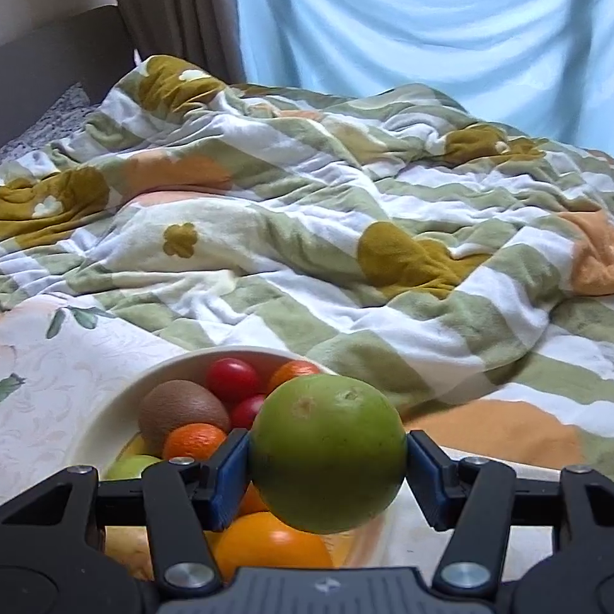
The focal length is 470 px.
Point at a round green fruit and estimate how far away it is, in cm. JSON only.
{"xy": [327, 442], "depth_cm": 11.6}
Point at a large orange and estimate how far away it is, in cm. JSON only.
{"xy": [257, 539], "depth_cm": 19.0}
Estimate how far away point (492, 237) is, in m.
0.693
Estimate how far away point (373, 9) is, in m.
1.150
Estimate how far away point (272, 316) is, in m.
0.623
